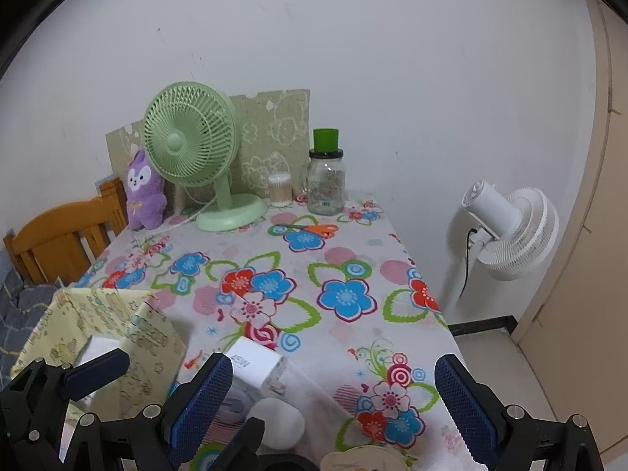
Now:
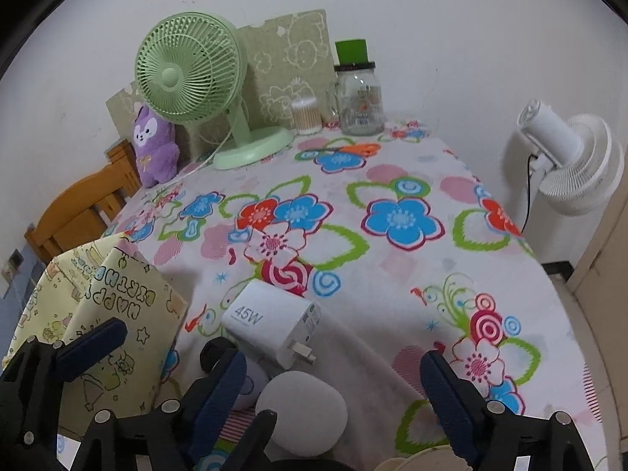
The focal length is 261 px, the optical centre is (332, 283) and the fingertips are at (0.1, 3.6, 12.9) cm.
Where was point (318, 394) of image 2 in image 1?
[287, 411]
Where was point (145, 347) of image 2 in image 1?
[160, 377]
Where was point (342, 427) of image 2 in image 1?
[301, 433]
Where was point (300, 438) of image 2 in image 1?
[274, 439]
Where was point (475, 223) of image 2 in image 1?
[402, 300]
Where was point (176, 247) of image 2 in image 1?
[171, 299]
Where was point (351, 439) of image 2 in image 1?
[307, 440]
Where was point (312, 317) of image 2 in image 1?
[282, 365]
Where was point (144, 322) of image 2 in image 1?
[160, 358]
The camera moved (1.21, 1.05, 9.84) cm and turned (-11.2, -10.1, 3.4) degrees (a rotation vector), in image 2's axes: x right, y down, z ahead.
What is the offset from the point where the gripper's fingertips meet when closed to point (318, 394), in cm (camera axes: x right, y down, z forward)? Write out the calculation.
Match in image 1: (287, 411)
Lens distortion: too large to triangulate
Estimated depth ≈ 13.9 cm
Right of the camera ≈ -0.8 cm
Down from the camera ≈ 6.3 cm
Offset = (right, down, depth) - fingertips = (-0.8, 6.3, 13.9) - (0.1, 3.6, 12.9) = (-0.9, 2.7, 1.0) cm
If I closed now, would that point be between the fingertips? no
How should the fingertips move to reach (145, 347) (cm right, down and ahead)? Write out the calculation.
Match in image 1: (160, 377)
Lens distortion: large, but it mostly cancels out here
With the camera's turn undone = (160, 377) rotated by (11.2, 10.1, -3.4) degrees = (230, 324)
Shift in x = 230 - 145 = 85 px
Pixels from centre = 230 - 332 = -102 px
Depth = (focal length × move right - pixels from centre × move ahead) / shift = (261 × 1.21 - (-102) × 9.84) / 85 = (315.81 - (-1003.68)) / 85 = 1319.49 / 85 = 15.5 cm
Right of the camera ≈ -14.1 cm
Down from the camera ≈ 4.8 cm
Offset = (right, down, depth) - fingertips = (-14.1, 4.8, 15.5) - (0.1, 3.6, 12.9) = (-14.2, 1.2, 2.6) cm
If I closed now, would that point be between the fingertips? no
